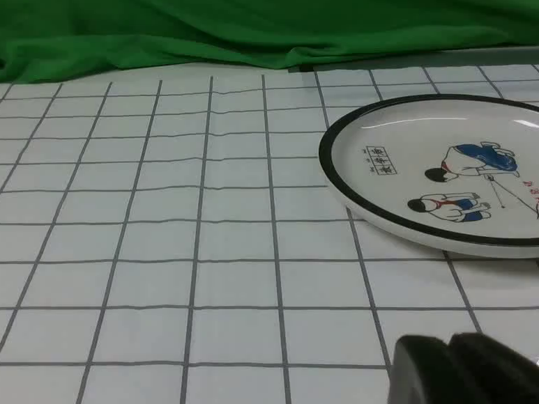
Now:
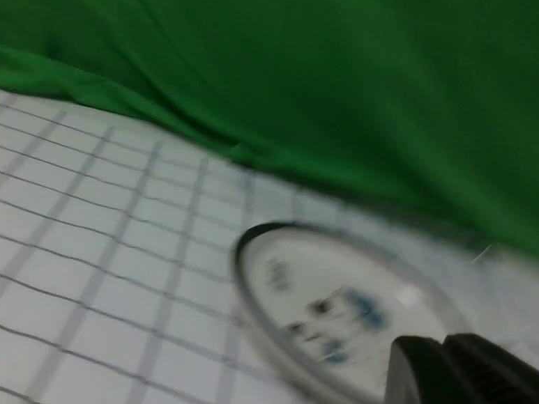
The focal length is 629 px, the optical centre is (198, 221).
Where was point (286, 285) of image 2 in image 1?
[390, 166]
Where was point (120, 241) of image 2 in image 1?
[206, 187]
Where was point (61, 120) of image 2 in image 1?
[111, 91]
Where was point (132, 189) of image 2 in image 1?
[201, 133]
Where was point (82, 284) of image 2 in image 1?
[189, 242]
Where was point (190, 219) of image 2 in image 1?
[268, 139]
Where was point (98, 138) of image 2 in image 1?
[153, 96]
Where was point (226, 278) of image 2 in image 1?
[326, 183]
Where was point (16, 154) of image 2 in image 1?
[82, 141]
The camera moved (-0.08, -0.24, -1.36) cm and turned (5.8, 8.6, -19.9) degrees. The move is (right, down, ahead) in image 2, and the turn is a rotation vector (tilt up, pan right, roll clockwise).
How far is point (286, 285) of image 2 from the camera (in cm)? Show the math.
Match in image 1: (390, 166)
Lens distortion: small
With the camera's turn undone = (390, 166) rotated by (-5.8, -8.6, 19.9) degrees = (289, 280)
Shift in y = 280 - 285 = -5 px, too small to triangulate
Depth by eye ≈ 43.9 cm
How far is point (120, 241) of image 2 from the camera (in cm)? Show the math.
Match in image 1: (206, 187)
Lens distortion: small
With the camera's turn undone = (206, 187) rotated by (-5.8, -8.6, 19.9) degrees = (113, 238)
Shift in x = 113 - 120 = -7 px, too small to triangulate
Depth by eye ≈ 43.1 cm
